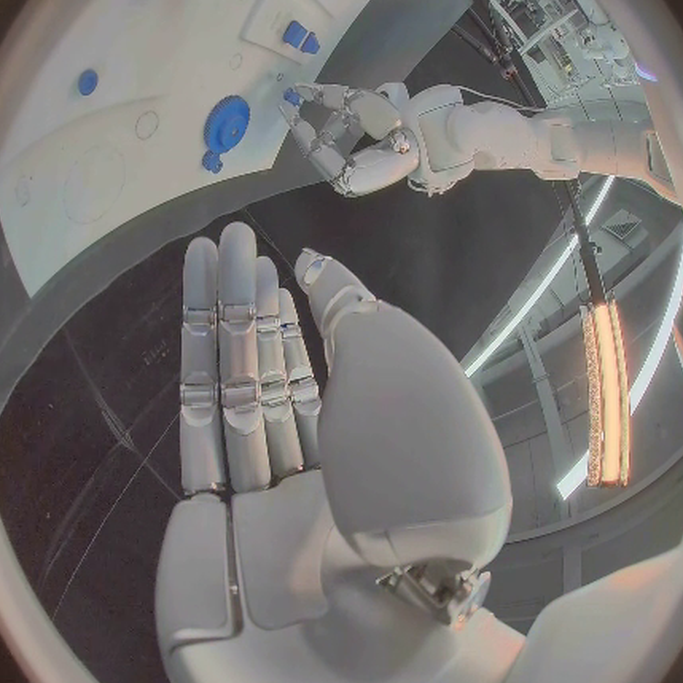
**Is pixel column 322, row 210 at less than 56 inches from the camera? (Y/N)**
Y

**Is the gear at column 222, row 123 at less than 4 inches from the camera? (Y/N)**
N

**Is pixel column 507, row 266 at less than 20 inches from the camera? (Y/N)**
N

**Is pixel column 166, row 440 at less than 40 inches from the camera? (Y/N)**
Y

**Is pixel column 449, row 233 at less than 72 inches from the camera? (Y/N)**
Y

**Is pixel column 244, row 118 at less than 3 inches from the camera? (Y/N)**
N

